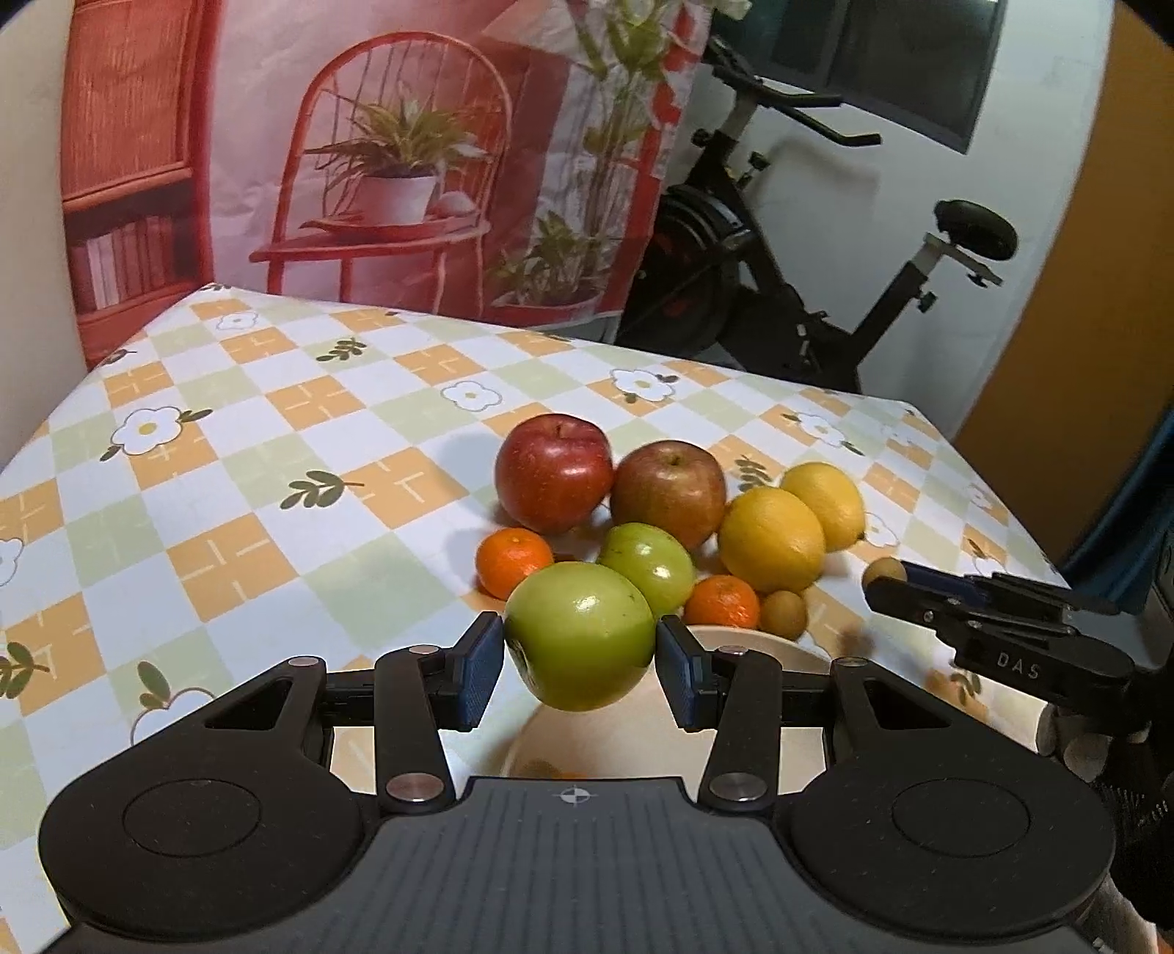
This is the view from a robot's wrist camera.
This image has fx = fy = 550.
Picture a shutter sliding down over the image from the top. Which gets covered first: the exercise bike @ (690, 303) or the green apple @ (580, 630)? the exercise bike
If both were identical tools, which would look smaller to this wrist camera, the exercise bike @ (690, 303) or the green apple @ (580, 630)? the exercise bike
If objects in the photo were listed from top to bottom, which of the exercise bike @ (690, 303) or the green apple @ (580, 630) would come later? the green apple
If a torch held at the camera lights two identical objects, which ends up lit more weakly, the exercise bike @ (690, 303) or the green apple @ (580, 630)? the exercise bike
